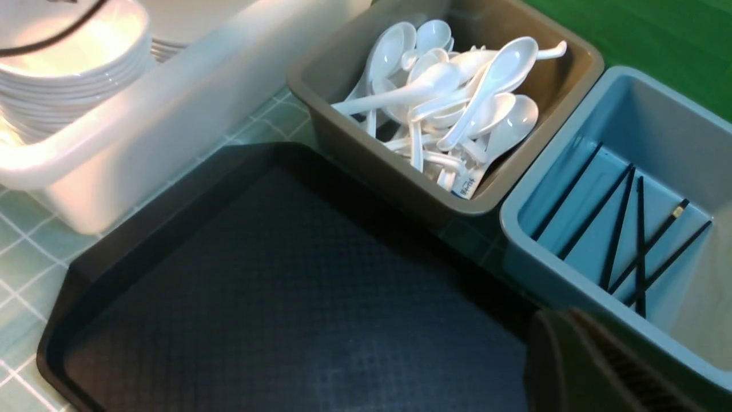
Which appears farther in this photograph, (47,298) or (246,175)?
(246,175)

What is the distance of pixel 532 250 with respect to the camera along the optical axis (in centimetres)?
41.9

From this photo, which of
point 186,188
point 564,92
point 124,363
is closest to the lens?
point 124,363

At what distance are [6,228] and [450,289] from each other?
0.387 metres

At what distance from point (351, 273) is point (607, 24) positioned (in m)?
0.402

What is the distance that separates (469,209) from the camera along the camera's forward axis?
0.431m

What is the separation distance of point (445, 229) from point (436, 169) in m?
0.064

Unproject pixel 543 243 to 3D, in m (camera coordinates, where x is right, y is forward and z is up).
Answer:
(0.167, 0.521, -0.028)

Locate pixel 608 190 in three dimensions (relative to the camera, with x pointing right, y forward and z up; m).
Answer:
(0.257, 0.576, 0.028)

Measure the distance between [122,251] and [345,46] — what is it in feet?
0.913

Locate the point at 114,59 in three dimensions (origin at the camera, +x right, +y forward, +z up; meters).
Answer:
(-0.201, 0.400, 0.120)

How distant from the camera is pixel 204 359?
0.406 meters

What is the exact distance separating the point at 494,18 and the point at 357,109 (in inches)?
9.25

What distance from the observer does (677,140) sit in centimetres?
56.8

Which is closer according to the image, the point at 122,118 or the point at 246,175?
the point at 122,118

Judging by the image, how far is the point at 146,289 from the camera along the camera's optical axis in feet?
1.407

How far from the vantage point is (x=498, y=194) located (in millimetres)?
441

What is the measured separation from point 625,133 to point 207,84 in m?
0.455

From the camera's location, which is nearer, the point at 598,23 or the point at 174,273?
the point at 174,273

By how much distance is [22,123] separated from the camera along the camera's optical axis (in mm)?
415

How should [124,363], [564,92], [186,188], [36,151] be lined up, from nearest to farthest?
[36,151] → [124,363] → [186,188] → [564,92]

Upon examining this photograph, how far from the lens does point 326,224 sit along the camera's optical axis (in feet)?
1.622

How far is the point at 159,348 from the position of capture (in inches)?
15.94
